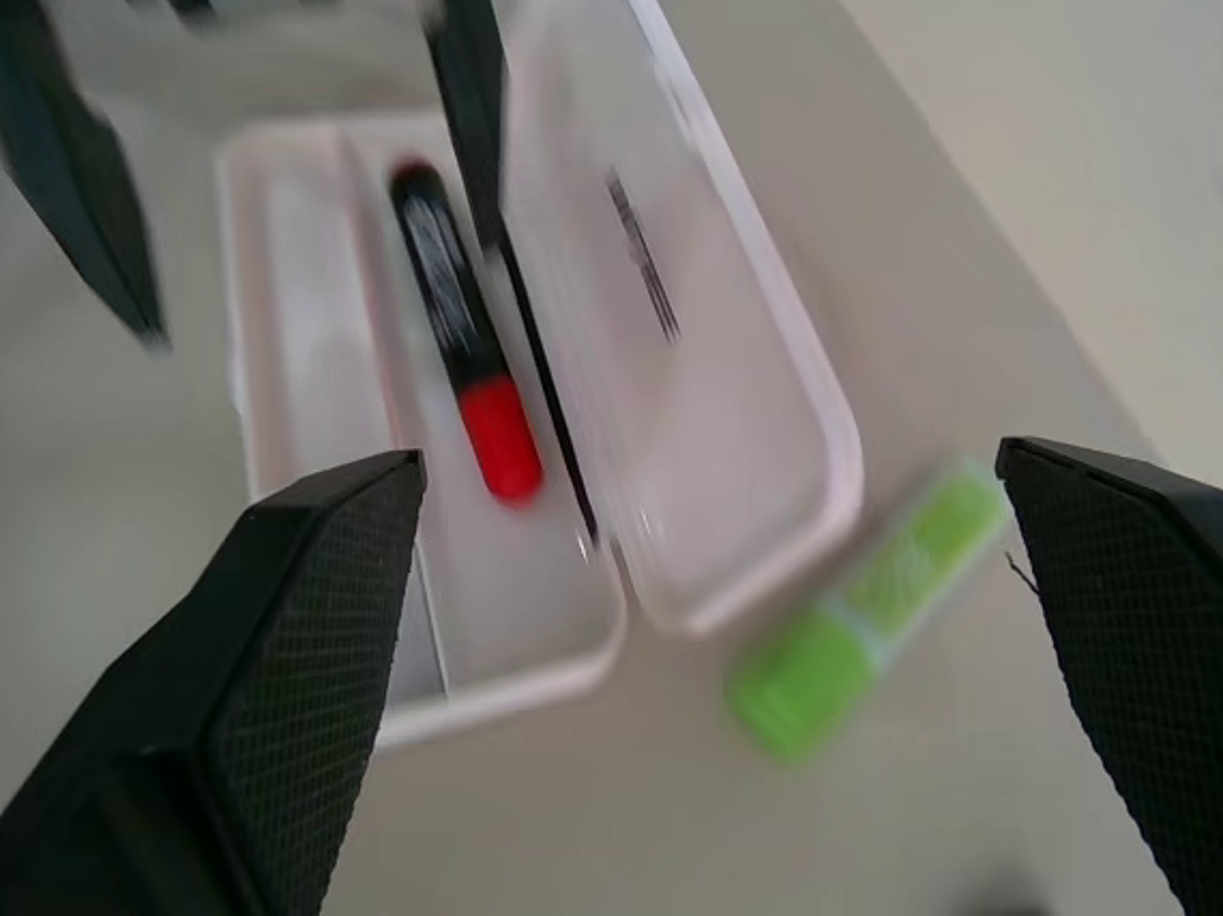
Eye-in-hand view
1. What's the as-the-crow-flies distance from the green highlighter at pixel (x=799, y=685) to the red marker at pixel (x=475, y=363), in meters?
0.125 meters
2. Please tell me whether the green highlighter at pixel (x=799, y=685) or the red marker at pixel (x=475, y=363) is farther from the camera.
The red marker
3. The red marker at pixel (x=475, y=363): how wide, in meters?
0.016 meters
